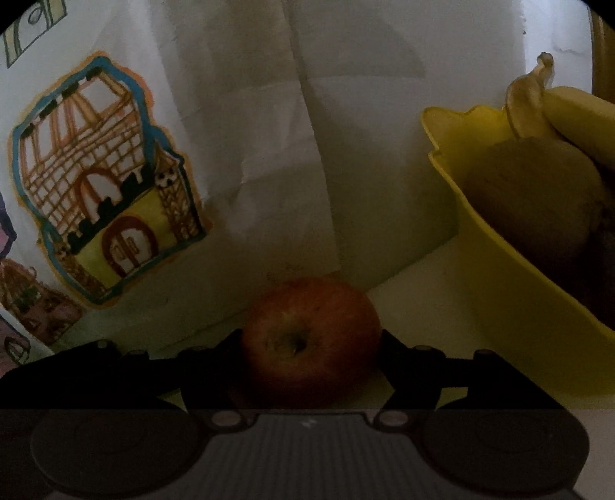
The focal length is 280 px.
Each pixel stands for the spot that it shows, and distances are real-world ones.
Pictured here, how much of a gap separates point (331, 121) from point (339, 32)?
0.048m

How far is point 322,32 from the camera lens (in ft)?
0.322

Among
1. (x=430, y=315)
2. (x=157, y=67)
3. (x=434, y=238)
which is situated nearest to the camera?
(x=157, y=67)

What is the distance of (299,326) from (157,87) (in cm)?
11.3

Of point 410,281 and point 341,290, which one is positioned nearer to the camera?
point 341,290

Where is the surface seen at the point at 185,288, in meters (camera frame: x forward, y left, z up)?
(0.139, 0.065, -0.012)

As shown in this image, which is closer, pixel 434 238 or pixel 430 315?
pixel 430 315

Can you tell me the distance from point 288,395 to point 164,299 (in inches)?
3.33

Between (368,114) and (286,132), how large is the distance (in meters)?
0.047

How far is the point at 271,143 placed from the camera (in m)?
0.121

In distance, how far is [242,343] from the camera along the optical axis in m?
0.113

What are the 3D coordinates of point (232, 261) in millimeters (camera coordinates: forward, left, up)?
(143, 40, 2)

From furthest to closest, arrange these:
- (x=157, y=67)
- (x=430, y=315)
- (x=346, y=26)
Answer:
1. (x=430, y=315)
2. (x=346, y=26)
3. (x=157, y=67)

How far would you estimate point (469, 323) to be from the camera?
0.137 metres

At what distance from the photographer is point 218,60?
0.089 m

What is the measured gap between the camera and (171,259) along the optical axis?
0.417 feet

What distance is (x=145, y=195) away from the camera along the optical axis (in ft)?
0.344

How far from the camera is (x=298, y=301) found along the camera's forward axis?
4.52 inches

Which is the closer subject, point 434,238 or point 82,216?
point 82,216

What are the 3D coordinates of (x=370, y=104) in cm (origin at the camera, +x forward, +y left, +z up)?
(12.9, -3.2, 8.5)

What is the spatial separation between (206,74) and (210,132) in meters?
0.026

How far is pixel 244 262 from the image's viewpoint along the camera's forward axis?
14.6cm

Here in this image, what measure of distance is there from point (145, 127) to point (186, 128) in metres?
0.017
